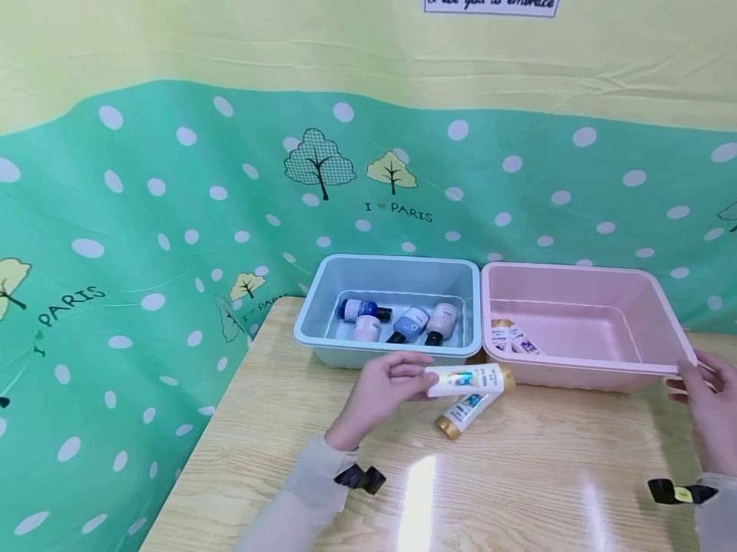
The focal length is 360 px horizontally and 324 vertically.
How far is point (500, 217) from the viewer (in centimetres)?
54.4

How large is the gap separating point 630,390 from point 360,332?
48.0 cm

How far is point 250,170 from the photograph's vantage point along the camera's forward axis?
561 millimetres

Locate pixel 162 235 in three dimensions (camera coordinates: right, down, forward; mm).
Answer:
(-271, -59, 504)

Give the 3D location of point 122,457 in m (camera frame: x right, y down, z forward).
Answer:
(-0.325, 0.268, 0.512)

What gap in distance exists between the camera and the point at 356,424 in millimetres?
412

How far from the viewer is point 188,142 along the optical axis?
1.750 ft

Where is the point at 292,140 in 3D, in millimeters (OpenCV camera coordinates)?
(-103, -208, 509)

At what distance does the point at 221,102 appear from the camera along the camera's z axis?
481mm

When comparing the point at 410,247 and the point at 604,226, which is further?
the point at 410,247

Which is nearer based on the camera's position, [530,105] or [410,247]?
[530,105]

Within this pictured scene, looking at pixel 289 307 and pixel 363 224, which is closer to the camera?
pixel 363 224

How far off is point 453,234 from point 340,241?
0.209m

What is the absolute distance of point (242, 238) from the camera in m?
0.685

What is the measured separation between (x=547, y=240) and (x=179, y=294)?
0.573 m

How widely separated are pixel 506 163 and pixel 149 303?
513mm

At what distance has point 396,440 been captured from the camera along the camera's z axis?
567 millimetres

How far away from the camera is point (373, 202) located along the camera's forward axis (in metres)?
0.584

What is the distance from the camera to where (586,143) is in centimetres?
42.1

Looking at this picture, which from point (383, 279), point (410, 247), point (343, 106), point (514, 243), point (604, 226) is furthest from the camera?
point (383, 279)

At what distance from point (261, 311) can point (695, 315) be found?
862mm

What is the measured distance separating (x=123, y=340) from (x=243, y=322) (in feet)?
0.916

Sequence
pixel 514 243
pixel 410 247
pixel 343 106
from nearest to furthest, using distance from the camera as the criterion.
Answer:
pixel 343 106
pixel 514 243
pixel 410 247
